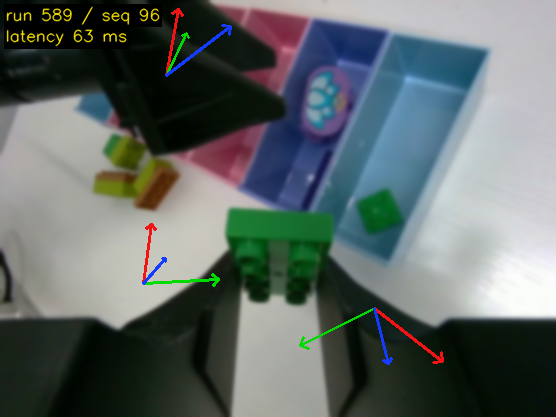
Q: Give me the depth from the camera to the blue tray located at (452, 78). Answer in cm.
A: 29 centimetres
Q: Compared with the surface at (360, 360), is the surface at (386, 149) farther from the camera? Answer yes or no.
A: Yes
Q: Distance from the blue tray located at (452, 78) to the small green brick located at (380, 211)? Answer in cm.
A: 13 centimetres
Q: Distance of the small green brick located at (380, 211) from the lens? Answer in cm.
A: 30 centimetres
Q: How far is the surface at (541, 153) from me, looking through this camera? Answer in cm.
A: 27 centimetres
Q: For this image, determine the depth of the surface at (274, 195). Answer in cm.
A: 36 centimetres
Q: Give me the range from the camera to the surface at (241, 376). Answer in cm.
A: 37 centimetres
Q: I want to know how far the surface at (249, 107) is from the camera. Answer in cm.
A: 21 centimetres
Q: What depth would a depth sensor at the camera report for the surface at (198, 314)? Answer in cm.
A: 8 centimetres
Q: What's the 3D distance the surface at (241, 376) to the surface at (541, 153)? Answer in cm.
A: 35 centimetres
